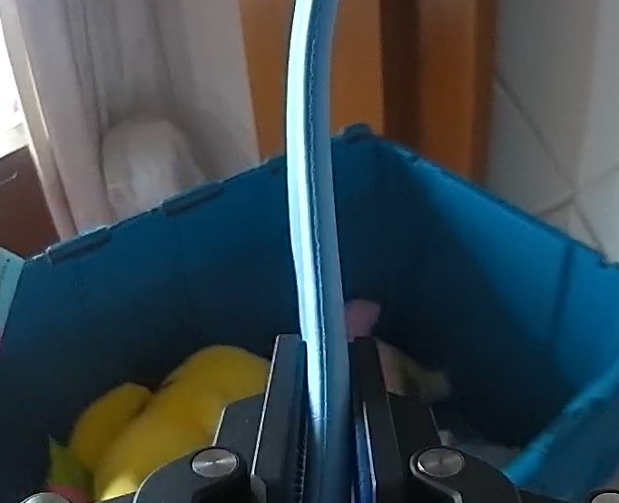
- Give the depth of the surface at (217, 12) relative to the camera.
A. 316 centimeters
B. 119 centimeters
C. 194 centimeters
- B
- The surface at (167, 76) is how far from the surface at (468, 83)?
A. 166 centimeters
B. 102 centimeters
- B
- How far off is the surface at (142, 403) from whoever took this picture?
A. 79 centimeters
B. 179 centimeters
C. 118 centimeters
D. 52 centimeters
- D
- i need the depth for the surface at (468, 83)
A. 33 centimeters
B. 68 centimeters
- B
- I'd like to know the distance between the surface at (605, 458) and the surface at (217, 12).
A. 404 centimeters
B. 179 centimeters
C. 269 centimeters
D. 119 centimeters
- D
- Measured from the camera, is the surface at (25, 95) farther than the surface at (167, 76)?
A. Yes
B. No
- B
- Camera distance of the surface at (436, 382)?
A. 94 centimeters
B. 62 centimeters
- B
